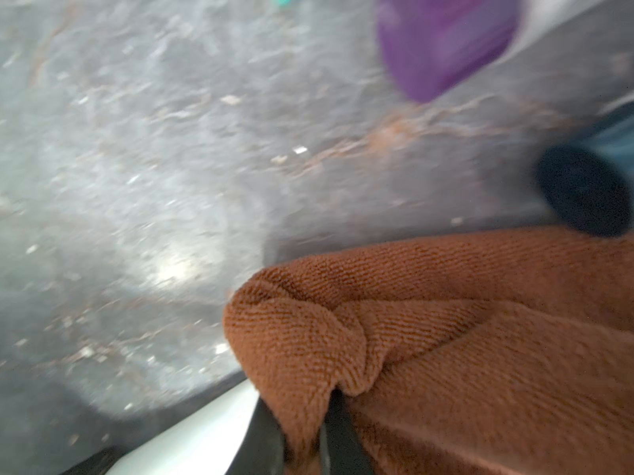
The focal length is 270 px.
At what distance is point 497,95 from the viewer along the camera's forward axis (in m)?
0.085

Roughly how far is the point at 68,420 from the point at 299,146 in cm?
16.6

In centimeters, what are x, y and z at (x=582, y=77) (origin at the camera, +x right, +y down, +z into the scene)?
(7.8, -4.4, 8.4)

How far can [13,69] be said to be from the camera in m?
0.085

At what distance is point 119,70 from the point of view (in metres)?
0.085

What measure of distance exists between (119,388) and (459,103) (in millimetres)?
174

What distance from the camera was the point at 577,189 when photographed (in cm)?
7.6

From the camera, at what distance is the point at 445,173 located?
9.2cm

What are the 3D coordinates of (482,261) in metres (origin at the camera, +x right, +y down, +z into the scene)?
(0.055, 0.008, 0.094)

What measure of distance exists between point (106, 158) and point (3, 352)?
0.350 feet

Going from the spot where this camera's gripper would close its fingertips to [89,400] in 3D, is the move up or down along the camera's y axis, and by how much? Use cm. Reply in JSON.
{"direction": "down", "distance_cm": 2.4}

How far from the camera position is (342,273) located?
9.2 cm

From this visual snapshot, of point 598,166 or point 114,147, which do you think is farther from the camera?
point 114,147

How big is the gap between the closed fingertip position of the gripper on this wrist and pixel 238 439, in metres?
0.041

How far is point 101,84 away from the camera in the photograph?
8.6cm

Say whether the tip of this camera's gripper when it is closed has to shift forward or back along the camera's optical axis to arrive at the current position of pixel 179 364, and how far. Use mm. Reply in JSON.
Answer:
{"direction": "forward", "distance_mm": 18}

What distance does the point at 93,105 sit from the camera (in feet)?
0.288

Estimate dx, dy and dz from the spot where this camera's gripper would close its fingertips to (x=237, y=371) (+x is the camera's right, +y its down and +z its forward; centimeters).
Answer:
(-2.8, 0.5, 1.8)

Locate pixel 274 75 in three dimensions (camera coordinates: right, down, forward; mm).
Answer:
(-14, -49, 85)

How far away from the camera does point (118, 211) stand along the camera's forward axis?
0.318 feet

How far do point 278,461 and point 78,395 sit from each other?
11.9 centimetres

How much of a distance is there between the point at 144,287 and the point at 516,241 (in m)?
0.139

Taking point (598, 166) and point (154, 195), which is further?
point (154, 195)

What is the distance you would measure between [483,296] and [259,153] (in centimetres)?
9.0
